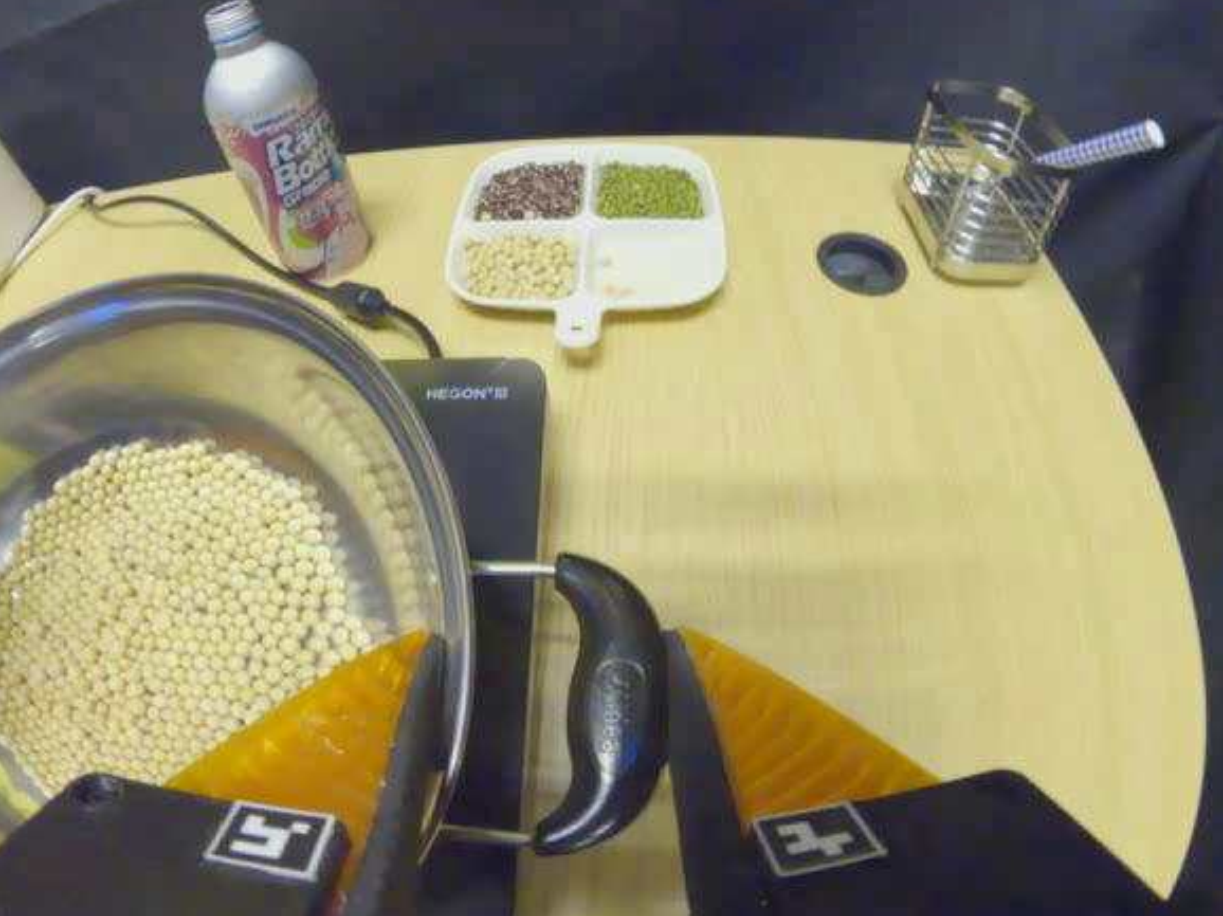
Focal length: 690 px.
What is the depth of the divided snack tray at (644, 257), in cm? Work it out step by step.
True size ≈ 16.2 cm
Edges: (449, 246), (724, 246)
Size in pixels = 724 − 449 = 275 px
Depth = focal length × true size ÷ size in pixels = 690 × 16.2 ÷ 275 = 40.6 cm
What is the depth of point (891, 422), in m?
0.297
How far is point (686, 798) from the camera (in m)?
0.081
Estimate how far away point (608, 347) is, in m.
0.348
